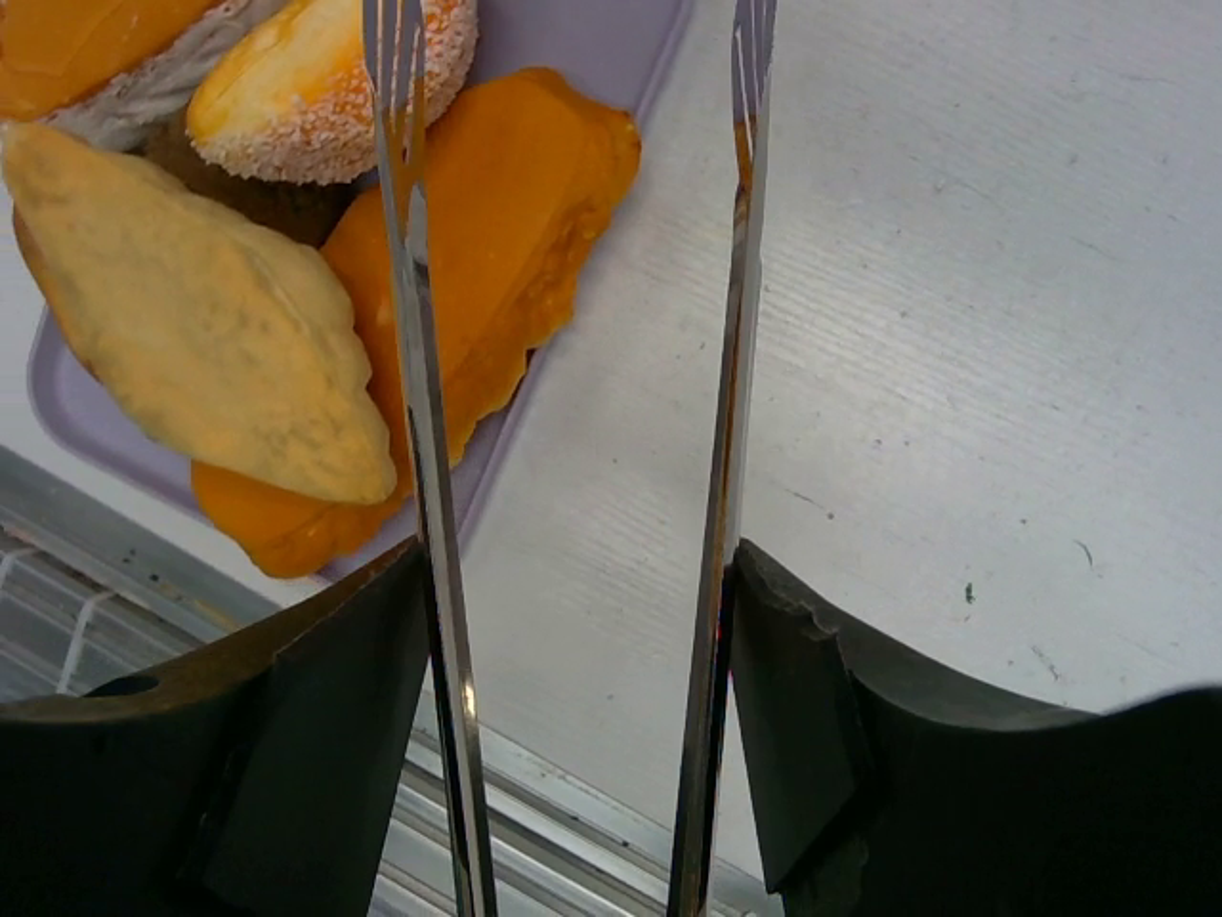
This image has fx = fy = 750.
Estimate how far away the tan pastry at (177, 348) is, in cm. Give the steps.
Physical size ≈ 7.5 cm
Opposite edges: (138, 422), (245, 220)
Size in the image = √((245 - 138)² + (422 - 220)²) = 229 px
Depth = focal length × physical size / size in the image = 750 × 7.5 / 229 = 24.6 cm
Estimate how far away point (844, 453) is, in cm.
29.8
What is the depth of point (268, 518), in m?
0.29
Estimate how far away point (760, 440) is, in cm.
30.3
